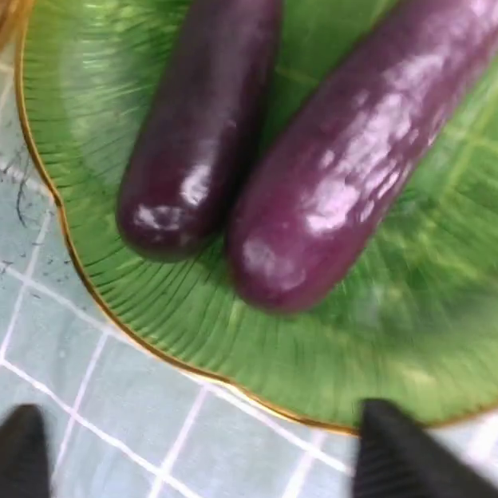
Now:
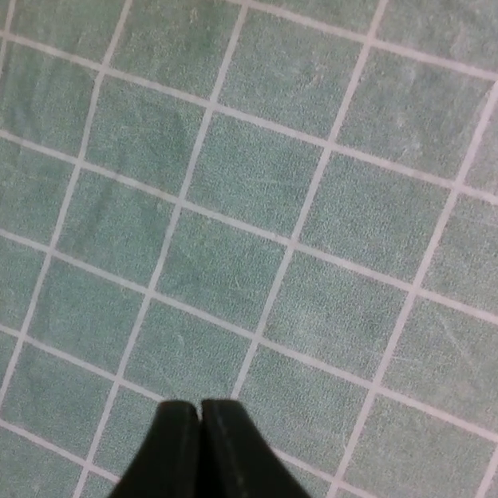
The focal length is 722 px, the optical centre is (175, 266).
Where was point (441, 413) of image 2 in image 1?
out of view
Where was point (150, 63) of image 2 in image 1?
[212, 475]
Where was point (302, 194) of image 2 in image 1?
out of view
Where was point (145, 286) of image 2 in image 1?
out of view
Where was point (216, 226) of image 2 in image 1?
out of view
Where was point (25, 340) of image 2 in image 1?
out of view
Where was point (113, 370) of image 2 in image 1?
out of view
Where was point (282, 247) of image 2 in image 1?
out of view
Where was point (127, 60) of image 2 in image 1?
[188, 465]
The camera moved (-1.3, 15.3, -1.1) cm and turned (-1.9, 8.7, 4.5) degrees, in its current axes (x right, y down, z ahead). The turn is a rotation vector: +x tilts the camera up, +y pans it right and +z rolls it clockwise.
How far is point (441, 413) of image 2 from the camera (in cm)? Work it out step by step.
In image 1: out of view, so can't triangulate
Depth ~ 26.9 cm
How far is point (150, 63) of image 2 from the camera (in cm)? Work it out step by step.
In image 1: (212, 475)
Lens distortion: small
Without the rotation = (212, 475) rotated by (1.9, -8.7, -4.5) degrees = (118, 450)
Parallax in y = 450 - 63 = 387 px
Pixels from centre = 450 - 266 = 184 px
Depth = (focal length * move down - pixels from centre * move ahead) / parallax = (722 * 15.3 - 184 * (-1.1)) / 387 = (11046.6 - (-202.4)) / 387 = 11249 / 387 = 29.1 cm
